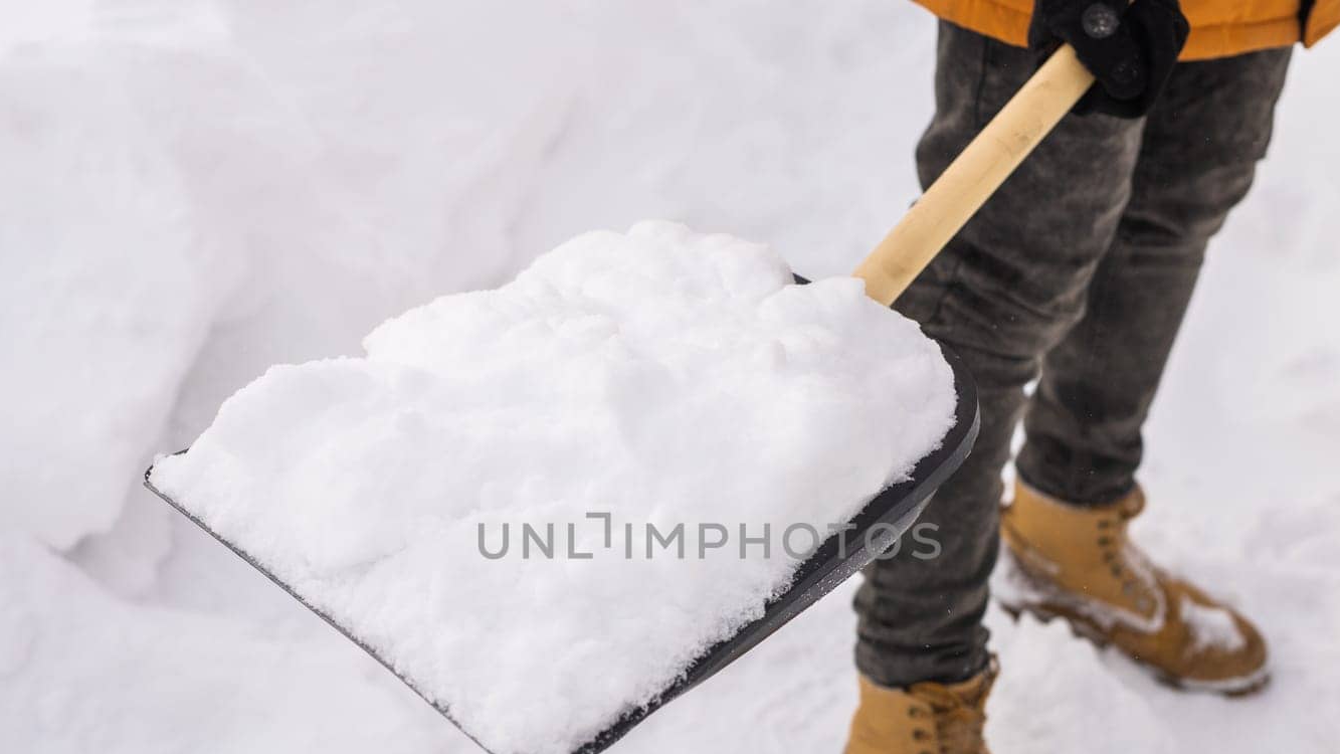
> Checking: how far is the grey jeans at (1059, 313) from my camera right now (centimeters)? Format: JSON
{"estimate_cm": 136.2}
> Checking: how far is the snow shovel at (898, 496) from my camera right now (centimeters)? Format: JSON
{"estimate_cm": 112.9}
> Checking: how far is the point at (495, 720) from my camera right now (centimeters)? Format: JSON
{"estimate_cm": 100.7}
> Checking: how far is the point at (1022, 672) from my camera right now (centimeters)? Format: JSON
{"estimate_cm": 175.5}
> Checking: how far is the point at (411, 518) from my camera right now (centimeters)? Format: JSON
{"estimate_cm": 107.5}
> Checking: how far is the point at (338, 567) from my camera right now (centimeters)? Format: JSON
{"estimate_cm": 106.8}
